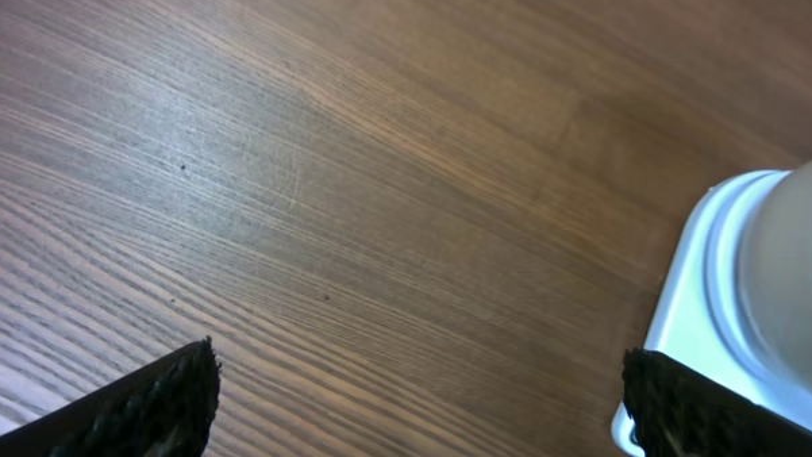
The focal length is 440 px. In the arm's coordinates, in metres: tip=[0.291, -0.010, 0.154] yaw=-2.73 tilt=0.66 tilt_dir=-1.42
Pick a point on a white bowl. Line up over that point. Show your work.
White bowl: at (801, 248)
Spot straight below the gripper: (373, 321)
Error right in the picture ≈ 0.197 m
Error up in the picture ≈ 0.039 m
Picture right, in the arm's axes = (cos(yaw), sin(yaw)) = (cos(-2.73), sin(-2.73)) = (-0.916, -0.400)
Picture up, in the arm's axes = (-sin(yaw), cos(yaw)) = (0.400, -0.916)
Move = error right * picture right + error up * picture up = 0.197 * (-0.916, -0.400) + 0.039 * (0.400, -0.916) = (-0.165, -0.115) m
New position = tip + move = (0.291, -0.010) + (-0.165, -0.115) = (0.126, -0.125) m
Length of the move = sqrt((-0.165)^2 + (-0.115)^2) = 0.201 m
Lined up before the move (within 0.02 m)? 0.201 >= 0.02, so no
